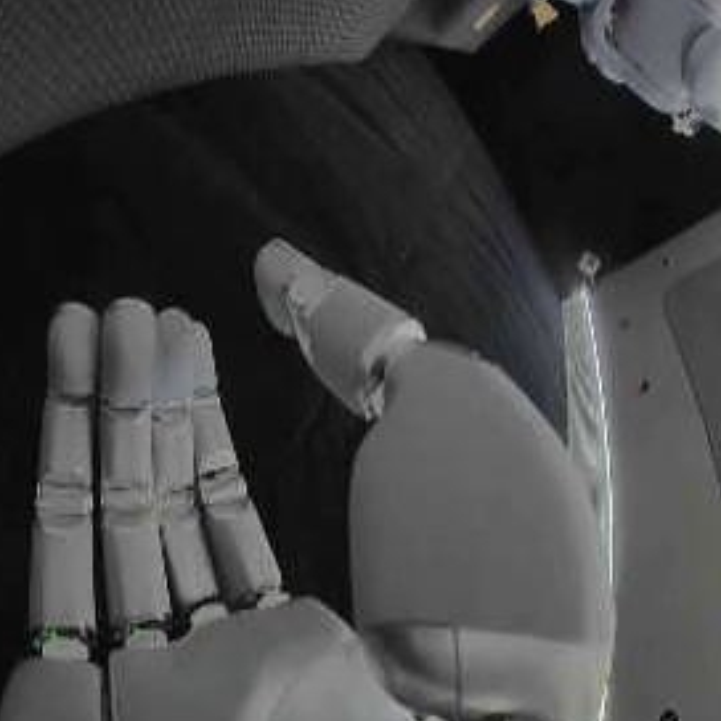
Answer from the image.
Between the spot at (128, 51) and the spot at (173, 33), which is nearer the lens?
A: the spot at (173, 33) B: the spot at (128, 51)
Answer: B
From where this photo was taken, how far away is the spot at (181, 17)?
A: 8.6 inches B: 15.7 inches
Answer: A
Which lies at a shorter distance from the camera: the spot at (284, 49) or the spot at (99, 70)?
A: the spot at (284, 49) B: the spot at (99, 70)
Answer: B
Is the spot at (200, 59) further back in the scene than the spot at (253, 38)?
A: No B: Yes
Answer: A
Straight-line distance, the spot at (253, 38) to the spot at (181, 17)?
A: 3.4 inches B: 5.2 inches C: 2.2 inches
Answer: B
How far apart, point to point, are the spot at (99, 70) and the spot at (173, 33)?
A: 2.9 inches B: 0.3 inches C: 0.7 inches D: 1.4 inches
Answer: A
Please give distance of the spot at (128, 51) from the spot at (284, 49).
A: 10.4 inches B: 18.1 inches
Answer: A
